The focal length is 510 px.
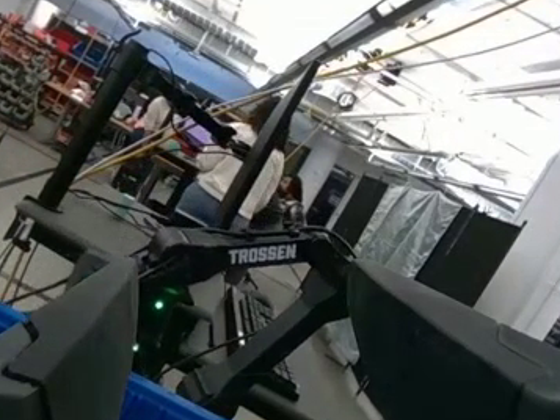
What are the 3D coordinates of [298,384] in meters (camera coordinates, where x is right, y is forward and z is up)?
(0.032, 1.040, -0.347)

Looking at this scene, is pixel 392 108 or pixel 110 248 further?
pixel 392 108

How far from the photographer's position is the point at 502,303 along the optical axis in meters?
3.79

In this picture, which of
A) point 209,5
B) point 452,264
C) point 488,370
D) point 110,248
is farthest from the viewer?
point 209,5

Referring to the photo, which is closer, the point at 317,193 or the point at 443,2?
the point at 443,2

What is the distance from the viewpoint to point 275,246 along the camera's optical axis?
65.6 cm

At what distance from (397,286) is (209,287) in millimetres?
1060

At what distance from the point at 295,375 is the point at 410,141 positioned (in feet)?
13.93

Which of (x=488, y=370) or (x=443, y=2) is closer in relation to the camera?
(x=488, y=370)

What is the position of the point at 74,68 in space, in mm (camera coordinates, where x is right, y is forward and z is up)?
(-2112, 4925, 1463)

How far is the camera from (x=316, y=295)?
2.303 feet

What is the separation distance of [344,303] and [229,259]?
0.18m

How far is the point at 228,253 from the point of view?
24.51 inches

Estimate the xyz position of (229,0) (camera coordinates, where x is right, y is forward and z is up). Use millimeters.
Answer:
(-484, 4756, 1998)

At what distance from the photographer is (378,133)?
517.7 centimetres

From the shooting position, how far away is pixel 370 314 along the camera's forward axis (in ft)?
0.32

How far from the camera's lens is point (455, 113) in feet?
16.13

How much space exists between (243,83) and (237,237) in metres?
4.54

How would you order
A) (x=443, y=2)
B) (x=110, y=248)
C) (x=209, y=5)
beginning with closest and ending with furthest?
(x=110, y=248) < (x=443, y=2) < (x=209, y=5)

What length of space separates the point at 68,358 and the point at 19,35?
5.53m

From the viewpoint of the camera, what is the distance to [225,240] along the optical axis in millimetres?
637

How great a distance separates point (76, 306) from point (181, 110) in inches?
43.06

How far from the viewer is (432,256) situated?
3786 mm
